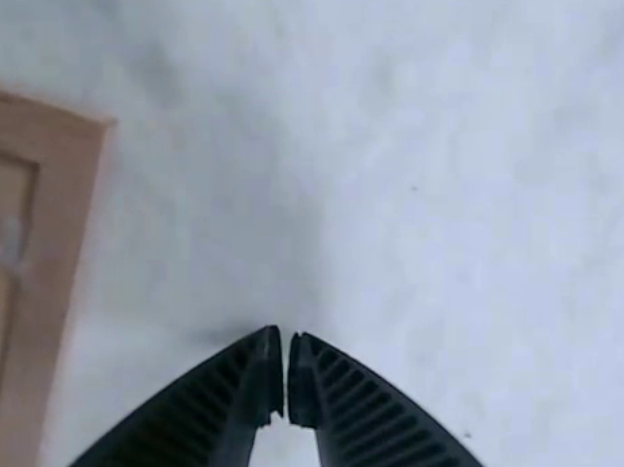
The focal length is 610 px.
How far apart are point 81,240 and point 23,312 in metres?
0.021

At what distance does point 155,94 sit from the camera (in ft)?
0.365

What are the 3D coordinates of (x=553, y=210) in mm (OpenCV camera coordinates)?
(46, -4, 117)

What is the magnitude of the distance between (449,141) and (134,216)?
62mm

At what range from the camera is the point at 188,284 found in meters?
0.123

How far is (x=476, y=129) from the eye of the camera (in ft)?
0.369

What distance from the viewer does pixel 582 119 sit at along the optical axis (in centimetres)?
11.2

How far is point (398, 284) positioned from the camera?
12.2 centimetres

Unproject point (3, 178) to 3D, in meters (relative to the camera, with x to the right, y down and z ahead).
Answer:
(-0.058, -0.010, 0.116)

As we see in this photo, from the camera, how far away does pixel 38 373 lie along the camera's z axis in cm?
12.8

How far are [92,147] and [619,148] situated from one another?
98 millimetres

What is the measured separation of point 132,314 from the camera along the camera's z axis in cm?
12.5

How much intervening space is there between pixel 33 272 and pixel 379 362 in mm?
73

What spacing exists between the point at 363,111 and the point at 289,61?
0.016 metres

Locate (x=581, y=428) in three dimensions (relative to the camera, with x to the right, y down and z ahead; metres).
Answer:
(0.057, 0.042, 0.128)

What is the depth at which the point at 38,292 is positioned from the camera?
12.3cm

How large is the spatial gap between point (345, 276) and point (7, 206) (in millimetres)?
67

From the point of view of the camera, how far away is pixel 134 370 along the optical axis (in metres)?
0.129
